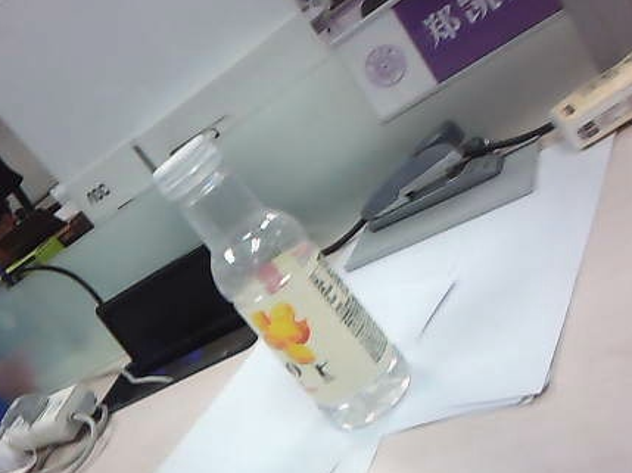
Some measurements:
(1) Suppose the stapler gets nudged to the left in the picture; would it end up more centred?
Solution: Yes
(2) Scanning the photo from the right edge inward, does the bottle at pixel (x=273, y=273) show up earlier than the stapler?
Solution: No
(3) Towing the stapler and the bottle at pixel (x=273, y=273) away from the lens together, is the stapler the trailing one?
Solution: No
